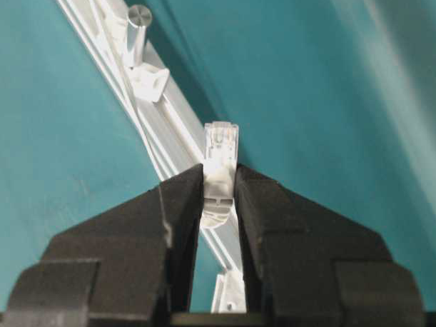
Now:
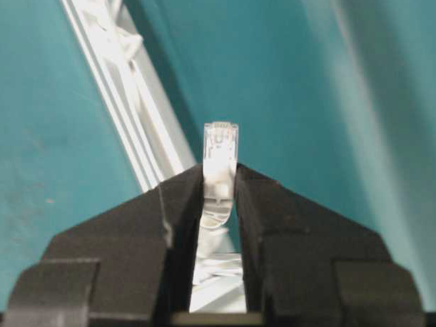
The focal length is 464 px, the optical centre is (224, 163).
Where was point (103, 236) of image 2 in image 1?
on the gripper
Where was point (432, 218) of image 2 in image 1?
out of view
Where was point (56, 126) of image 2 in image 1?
[98, 170]
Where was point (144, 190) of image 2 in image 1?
hidden
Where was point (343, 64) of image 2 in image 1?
[378, 49]
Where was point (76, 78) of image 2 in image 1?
[110, 117]
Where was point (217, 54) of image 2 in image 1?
[245, 64]
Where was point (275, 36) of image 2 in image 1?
[303, 32]
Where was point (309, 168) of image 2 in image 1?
[355, 167]
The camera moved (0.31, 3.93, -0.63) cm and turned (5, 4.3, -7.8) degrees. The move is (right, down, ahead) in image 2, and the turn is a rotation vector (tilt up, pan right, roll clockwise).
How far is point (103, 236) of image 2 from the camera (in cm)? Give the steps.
In image 1: it moves with the camera, so can't triangulate
Depth by eye ≈ 8.4 cm
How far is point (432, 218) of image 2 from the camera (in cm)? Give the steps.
In image 1: out of view, so can't triangulate
Depth by eye ≈ 36.9 cm
